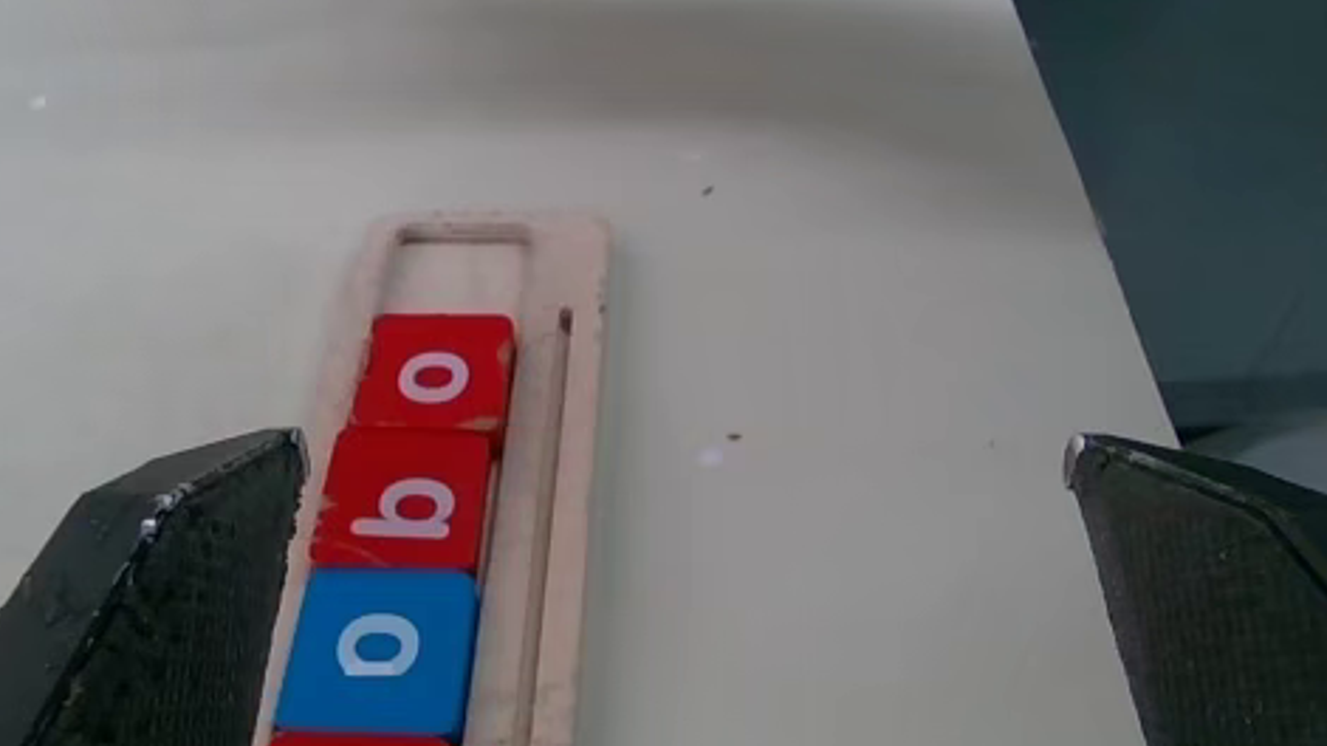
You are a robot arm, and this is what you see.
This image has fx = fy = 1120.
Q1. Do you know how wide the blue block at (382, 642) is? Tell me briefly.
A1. Probably around 3.2 cm.

